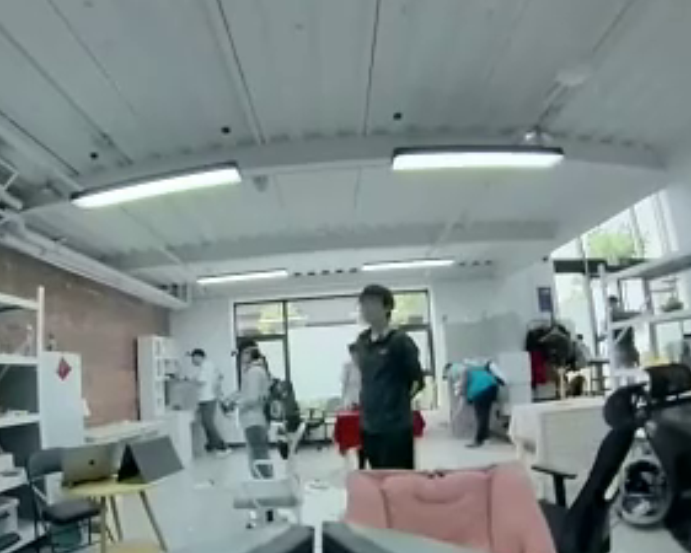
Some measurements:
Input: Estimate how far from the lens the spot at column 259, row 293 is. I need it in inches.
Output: The spot at column 259, row 293 sits about 189.7 inches away.
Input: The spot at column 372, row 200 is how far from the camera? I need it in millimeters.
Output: The camera is 3714 millimeters from the spot at column 372, row 200.
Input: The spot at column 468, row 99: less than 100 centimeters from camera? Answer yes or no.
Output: no
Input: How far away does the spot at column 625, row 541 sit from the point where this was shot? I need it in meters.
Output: About 1.627 meters.
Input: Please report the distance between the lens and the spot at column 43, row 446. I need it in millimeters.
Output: The camera is 2017 millimeters from the spot at column 43, row 446.
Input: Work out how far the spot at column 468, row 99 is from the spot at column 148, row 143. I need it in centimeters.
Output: Around 215.3 centimeters, point to point.
